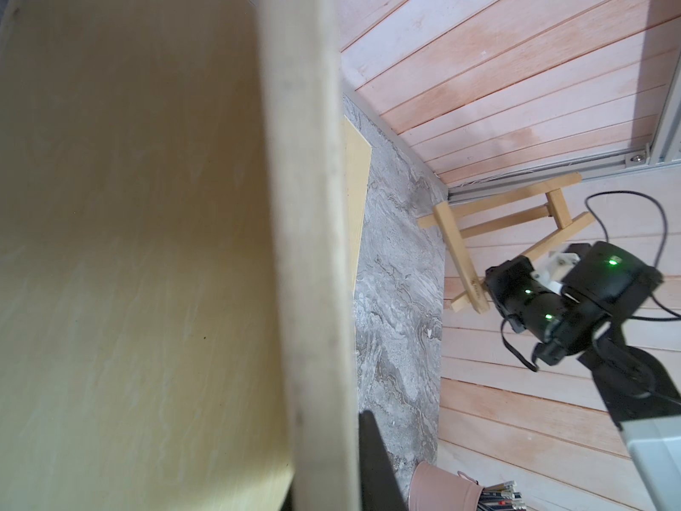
<question>Depth estimate for the easel seen at [457, 248], please. Answer in inches.</question>
<answer>approximately 17.1 inches</answer>
<question>camera to the point at [608, 456] distance pls
Answer in inches.</question>
<answer>approximately 19.8 inches</answer>
<question>how much farther is the point at [405, 94] compared to the point at [363, 420]
Answer in inches.</question>
<answer>approximately 14.4 inches</answer>
<question>Quick one: the point at [384, 286] nearer the lens than the point at [482, 421]?</question>
<answer>yes</answer>
